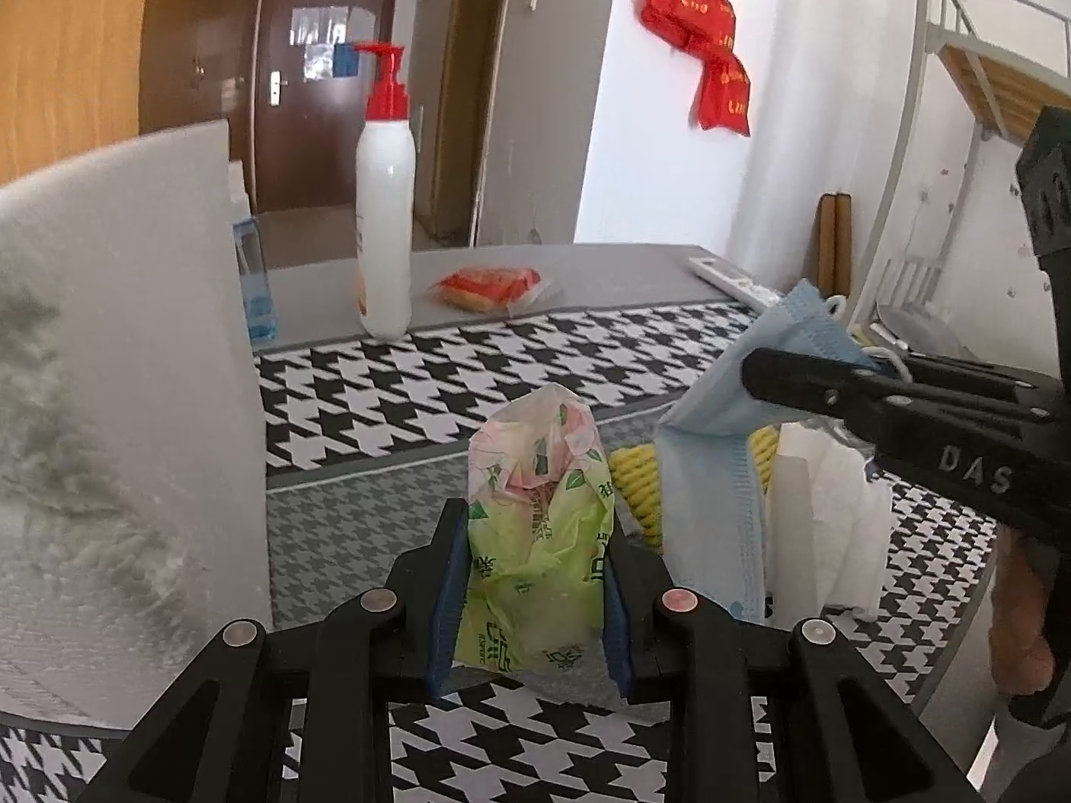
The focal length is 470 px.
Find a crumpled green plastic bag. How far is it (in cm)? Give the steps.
Location: (535, 545)
Edges: (467, 524), (610, 534)
Apparent size = sqrt((610 - 467)^2 + (534 - 524)^2) = 143 px
Actual size: about 3.4 cm
Distance = focal length * actual size / apparent size = 470 * 3.4 / 143 = 11.2 cm
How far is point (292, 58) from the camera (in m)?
2.454
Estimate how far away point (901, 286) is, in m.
1.296
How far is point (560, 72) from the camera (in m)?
1.268
